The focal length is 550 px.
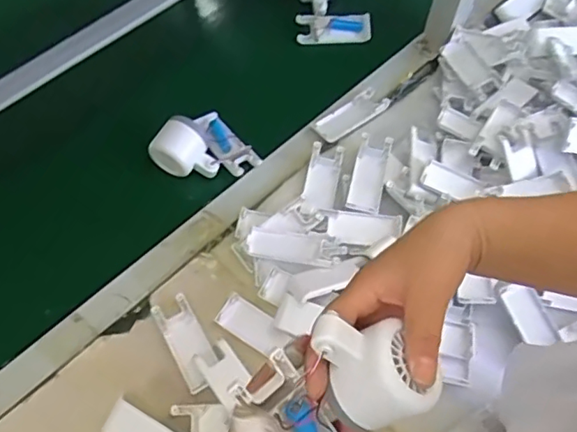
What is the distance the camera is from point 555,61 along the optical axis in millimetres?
729

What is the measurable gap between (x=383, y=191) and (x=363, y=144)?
67mm

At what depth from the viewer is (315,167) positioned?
677mm

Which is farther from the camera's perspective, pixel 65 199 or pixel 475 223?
pixel 65 199

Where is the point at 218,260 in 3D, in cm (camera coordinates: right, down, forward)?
(-8.1, 5.1, 63.0)

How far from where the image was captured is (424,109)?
0.72 meters

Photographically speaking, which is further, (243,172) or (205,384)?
(243,172)

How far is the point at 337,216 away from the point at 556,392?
13.15 inches

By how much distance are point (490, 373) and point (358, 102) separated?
375 millimetres

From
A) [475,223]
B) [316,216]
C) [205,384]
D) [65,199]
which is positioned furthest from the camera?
[65,199]

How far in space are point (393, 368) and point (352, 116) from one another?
461 mm

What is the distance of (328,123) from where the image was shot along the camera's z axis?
0.71 m

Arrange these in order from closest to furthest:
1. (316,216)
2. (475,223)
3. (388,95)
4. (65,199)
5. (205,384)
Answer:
(475,223) < (205,384) < (316,216) < (388,95) < (65,199)

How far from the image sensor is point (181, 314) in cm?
59.6

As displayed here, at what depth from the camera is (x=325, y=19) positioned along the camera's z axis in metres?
0.80

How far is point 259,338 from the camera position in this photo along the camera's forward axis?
1.922ft

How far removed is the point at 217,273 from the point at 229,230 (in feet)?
0.18

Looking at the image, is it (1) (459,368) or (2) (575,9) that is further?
(2) (575,9)

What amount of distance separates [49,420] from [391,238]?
407mm

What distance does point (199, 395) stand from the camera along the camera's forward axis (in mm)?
556

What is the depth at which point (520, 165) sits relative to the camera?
2.077 feet

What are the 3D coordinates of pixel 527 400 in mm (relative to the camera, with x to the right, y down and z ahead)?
(157, 121, 360)

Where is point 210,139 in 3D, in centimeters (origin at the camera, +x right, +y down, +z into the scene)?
(-9.9, -9.6, 69.2)
